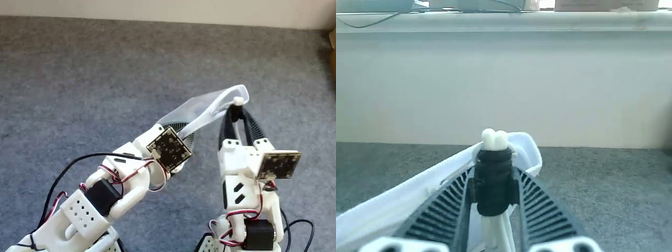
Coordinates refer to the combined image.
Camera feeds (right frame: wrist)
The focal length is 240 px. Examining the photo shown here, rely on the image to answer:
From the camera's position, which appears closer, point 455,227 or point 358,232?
point 455,227

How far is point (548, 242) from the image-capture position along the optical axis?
0.07 m

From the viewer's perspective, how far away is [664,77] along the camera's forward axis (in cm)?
46.1

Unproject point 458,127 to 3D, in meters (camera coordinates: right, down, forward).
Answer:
(-0.116, 0.004, 0.528)

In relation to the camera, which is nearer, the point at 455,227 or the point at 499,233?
the point at 455,227

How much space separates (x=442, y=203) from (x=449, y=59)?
0.41m

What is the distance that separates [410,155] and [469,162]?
0.43 metres

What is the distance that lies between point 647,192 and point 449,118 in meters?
0.40

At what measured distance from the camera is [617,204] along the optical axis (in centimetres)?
36.9

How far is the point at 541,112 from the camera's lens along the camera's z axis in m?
0.50

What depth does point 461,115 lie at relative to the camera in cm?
51.5

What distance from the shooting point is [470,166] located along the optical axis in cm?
12.0

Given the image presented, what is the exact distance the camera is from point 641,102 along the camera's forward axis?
485 millimetres

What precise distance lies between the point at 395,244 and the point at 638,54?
1.617 feet

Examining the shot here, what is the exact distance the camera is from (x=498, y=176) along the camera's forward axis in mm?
111

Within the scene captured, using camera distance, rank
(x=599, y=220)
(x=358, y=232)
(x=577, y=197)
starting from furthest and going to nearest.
(x=577, y=197) > (x=599, y=220) > (x=358, y=232)

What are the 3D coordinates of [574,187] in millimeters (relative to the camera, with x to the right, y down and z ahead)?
(110, 104, 406)
